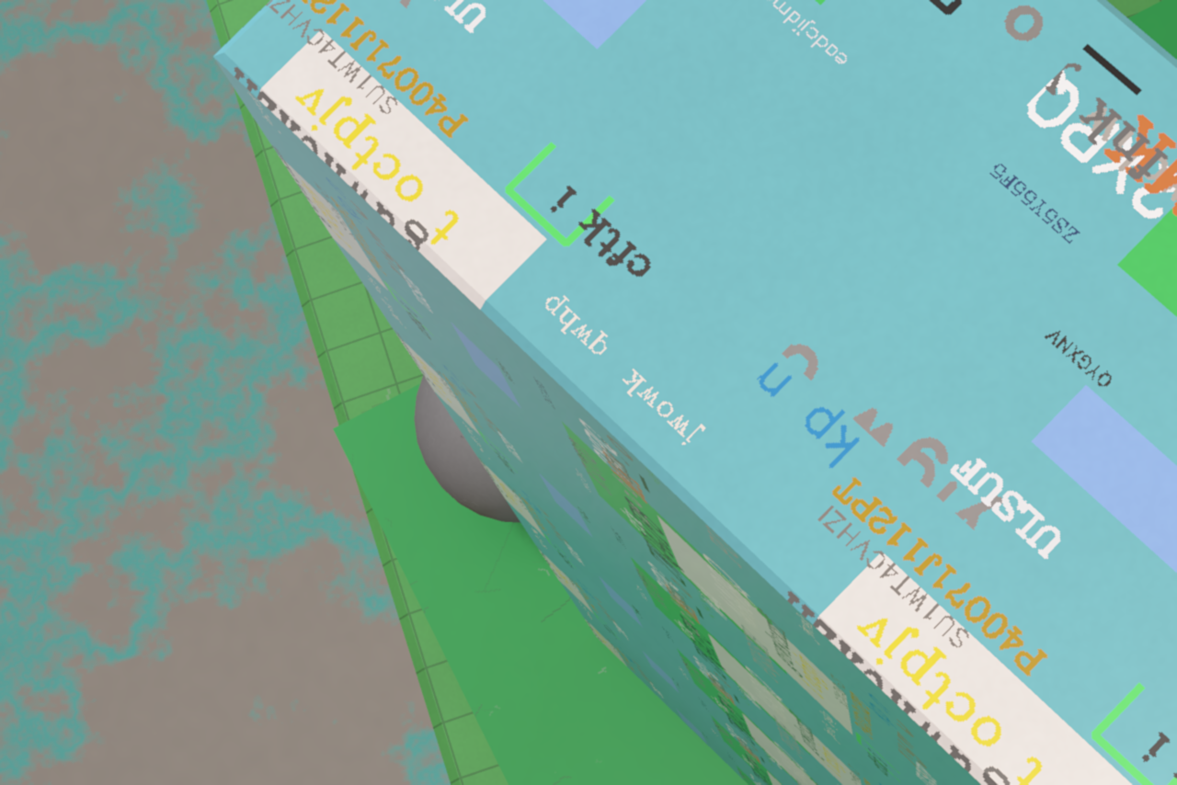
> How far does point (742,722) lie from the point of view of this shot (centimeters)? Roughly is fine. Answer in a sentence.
Measured from the camera, point (742,722) is 40 cm away.
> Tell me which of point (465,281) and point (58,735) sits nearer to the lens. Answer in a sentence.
Between point (465,281) and point (58,735), the one that comes first in depth is point (465,281).
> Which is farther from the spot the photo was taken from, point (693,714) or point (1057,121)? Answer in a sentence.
Between point (693,714) and point (1057,121), the more distant from the lens is point (693,714).
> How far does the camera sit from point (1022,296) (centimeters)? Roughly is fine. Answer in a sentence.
Point (1022,296) sits 23 cm from the camera.
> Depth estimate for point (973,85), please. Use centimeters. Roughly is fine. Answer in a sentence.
In camera coordinates, point (973,85) has a depth of 24 cm.
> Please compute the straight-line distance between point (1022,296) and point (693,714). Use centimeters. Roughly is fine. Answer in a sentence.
Measured point to point, point (1022,296) and point (693,714) are 26 cm apart.
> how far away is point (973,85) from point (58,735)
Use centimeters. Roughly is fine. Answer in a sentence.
distance from point (58,735) to point (973,85) is roughly 133 cm
